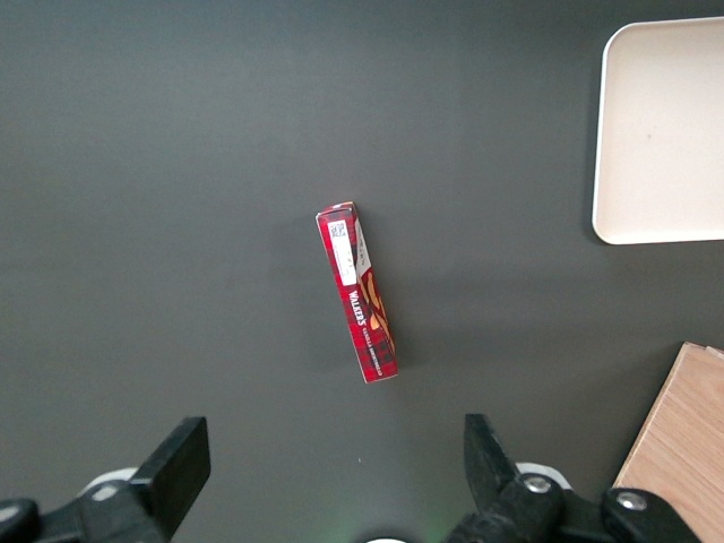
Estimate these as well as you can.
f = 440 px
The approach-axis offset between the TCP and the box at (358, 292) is 33.7 cm.
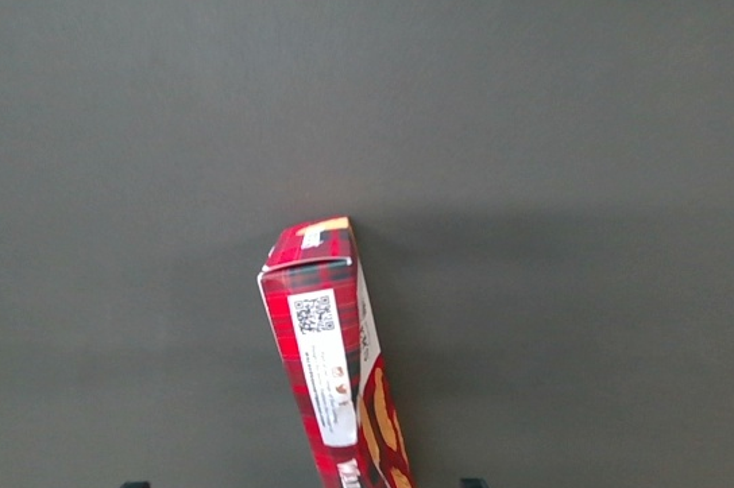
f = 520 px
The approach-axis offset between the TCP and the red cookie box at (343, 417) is 7.8 cm.
